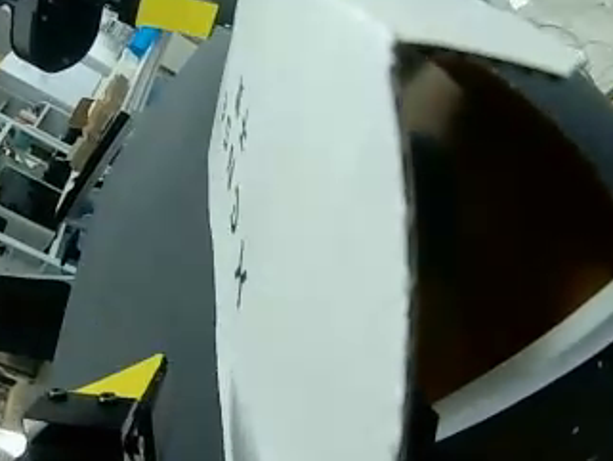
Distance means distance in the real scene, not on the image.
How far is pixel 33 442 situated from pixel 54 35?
0.242 m

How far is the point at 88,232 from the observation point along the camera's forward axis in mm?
717

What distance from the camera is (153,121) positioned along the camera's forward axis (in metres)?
0.675

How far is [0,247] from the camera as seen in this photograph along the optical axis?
8.403ft

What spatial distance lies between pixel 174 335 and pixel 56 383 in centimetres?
36.7

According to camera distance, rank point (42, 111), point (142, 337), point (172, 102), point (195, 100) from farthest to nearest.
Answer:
point (42, 111) → point (172, 102) → point (195, 100) → point (142, 337)

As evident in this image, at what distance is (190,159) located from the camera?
43.1cm

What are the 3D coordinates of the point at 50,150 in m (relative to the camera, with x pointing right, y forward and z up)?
(-2.297, 3.065, 0.736)

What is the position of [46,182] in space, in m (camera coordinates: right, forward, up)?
(-2.117, 2.795, 0.392)

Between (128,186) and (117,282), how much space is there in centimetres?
21.4

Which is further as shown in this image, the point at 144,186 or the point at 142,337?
the point at 144,186

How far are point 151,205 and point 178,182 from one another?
0.065 m

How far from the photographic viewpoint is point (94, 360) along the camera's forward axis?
39.9cm

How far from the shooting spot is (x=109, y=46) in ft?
13.084

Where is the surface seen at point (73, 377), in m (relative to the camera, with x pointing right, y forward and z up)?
(-0.292, 0.432, -0.197)

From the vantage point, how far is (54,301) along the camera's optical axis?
64.44 inches

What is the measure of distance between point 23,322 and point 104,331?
1544 mm

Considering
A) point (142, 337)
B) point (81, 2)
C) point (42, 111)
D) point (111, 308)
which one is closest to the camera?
point (81, 2)

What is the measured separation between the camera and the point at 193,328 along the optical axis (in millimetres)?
275

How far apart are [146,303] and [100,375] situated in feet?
0.356

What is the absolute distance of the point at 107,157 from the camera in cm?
140.1

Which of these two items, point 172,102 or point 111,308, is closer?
point 111,308

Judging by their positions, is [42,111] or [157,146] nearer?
[157,146]
